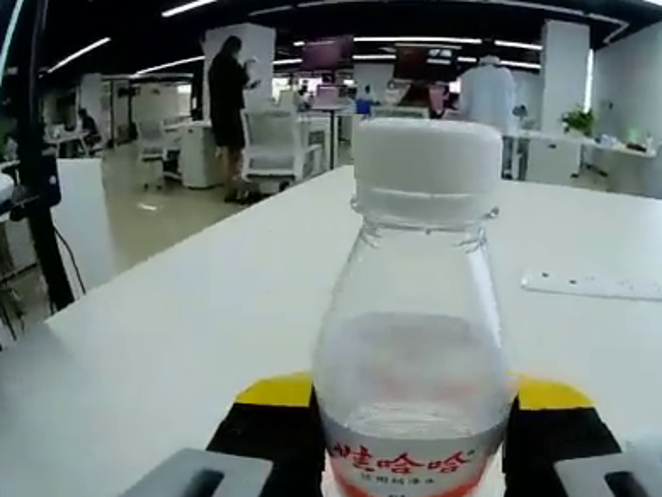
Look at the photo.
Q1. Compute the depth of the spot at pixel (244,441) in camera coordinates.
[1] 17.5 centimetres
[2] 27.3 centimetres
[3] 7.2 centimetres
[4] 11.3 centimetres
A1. 3

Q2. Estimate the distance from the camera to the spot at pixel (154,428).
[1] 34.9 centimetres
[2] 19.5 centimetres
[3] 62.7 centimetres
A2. 2

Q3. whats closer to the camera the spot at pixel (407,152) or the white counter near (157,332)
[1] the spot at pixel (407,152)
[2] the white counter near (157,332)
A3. 1

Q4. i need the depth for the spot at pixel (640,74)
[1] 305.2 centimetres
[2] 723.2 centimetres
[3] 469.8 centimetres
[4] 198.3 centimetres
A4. 1

